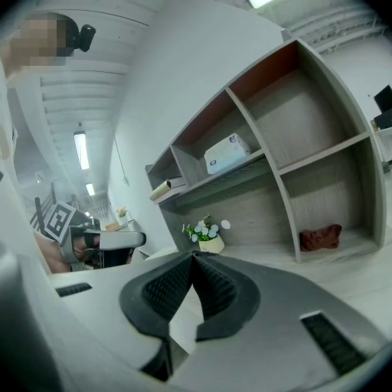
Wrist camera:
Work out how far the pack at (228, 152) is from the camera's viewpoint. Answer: 0.339 metres
